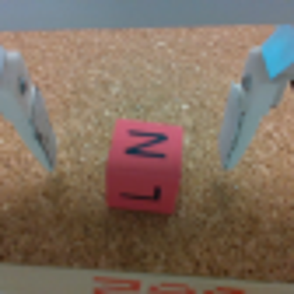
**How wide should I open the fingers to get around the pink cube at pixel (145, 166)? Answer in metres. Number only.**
0.031

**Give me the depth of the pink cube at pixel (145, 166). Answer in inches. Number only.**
6.4

